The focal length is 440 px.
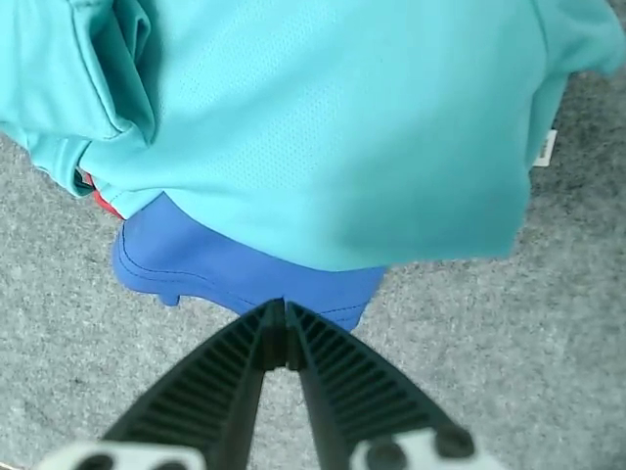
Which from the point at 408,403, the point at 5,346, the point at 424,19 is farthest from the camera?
the point at 5,346

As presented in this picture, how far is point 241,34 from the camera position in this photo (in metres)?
0.144

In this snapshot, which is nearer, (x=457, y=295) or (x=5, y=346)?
(x=457, y=295)

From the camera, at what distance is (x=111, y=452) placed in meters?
0.072

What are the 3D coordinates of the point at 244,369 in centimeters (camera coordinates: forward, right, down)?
(9.9, -1.5, 3.0)

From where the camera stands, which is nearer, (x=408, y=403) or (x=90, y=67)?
(x=408, y=403)

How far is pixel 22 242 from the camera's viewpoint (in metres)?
0.286

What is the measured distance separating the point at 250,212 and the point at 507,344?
0.152 metres

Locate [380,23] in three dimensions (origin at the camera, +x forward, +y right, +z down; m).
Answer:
(0.131, 0.020, -0.063)

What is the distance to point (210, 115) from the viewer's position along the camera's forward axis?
15.5 centimetres

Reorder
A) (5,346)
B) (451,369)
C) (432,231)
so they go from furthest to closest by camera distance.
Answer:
1. (5,346)
2. (451,369)
3. (432,231)

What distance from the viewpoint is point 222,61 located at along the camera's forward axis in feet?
0.490

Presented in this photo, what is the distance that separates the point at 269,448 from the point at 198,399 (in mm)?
195

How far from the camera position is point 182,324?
26.7 cm

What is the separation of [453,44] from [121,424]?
12.9 centimetres

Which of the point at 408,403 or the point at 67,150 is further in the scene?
the point at 67,150

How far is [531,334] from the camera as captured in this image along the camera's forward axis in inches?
8.71

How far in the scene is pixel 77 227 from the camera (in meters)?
0.276

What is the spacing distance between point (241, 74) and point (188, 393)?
0.103 m

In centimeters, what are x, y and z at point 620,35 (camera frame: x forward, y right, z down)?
(14.5, 10.2, -6.6)

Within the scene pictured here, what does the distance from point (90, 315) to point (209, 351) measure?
21.2cm

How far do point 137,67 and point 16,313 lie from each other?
8.46 inches

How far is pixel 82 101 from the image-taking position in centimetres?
14.7
